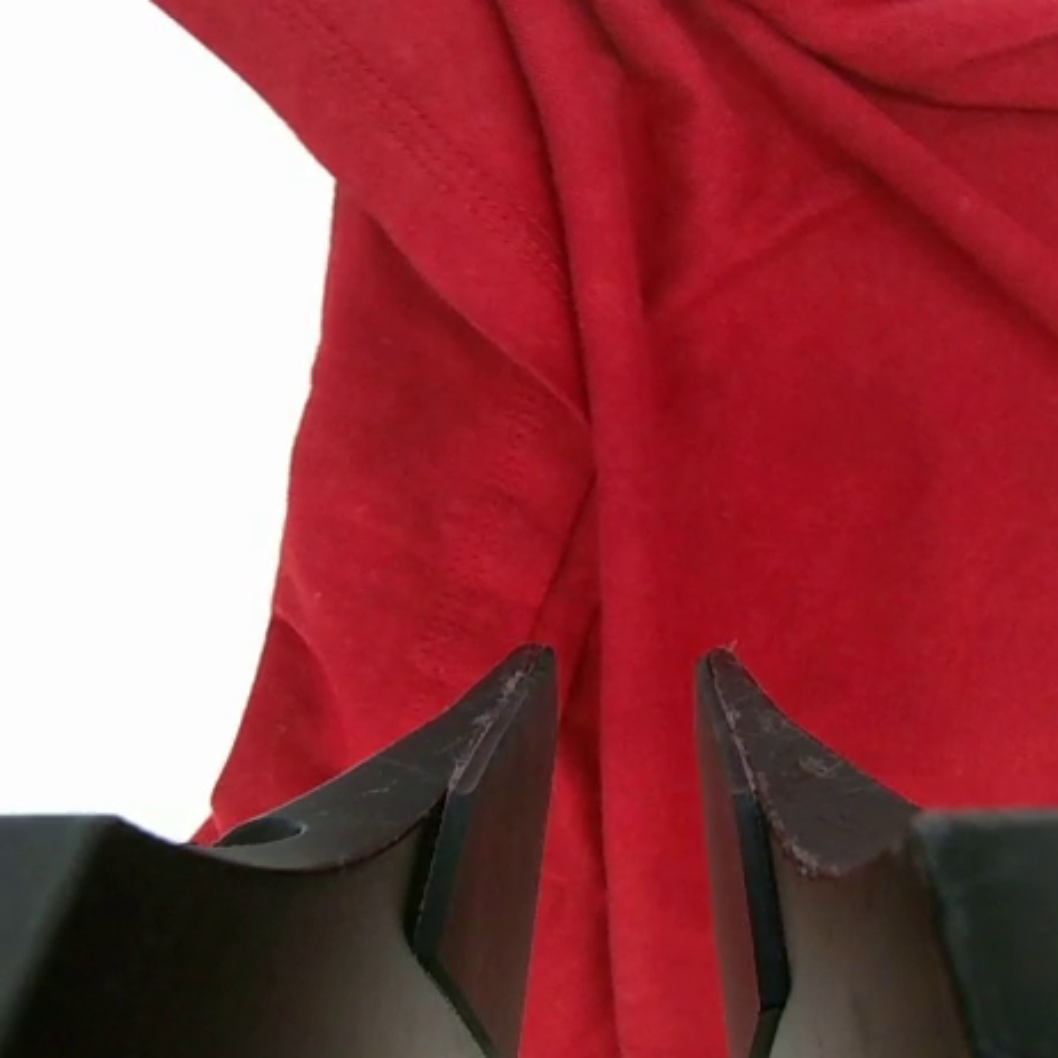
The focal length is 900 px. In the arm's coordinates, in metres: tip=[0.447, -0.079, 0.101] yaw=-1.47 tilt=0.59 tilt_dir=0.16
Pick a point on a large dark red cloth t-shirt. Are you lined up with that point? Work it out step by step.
Large dark red cloth t-shirt: pixel (914, 353)
Where the gripper would land: (644, 555)
Offset right in the image ≈ 0.061 m
Offset up in the image ≈ 0.045 m
Image right, in the arm's axes = (cos(yaw), sin(yaw)) = (cos(-1.47), sin(-1.47)) = (0.101, -0.995)
Image up, in the arm's axes = (-sin(yaw), cos(yaw)) = (0.995, 0.101)
Move = offset right × image right + offset up × image up = 0.061 × (0.101, -0.995) + 0.045 × (0.995, 0.101) = (0.051, -0.056) m
Goal = tip + move = (0.447, -0.079) + (0.051, -0.056) = (0.498, -0.135) m
Length of the move = √(0.051² + (-0.056)²) = 0.076 m
Lined up (within 0.02 m)? 0.076 ≥ 0.02, so no
